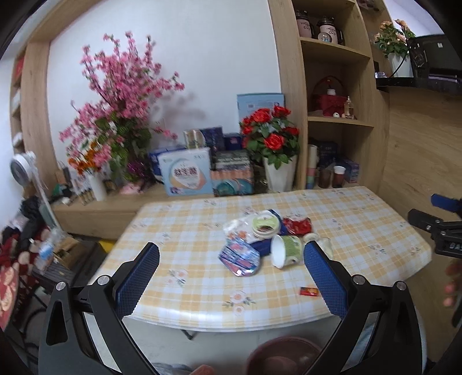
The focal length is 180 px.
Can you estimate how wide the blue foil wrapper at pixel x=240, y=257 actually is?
87 millimetres
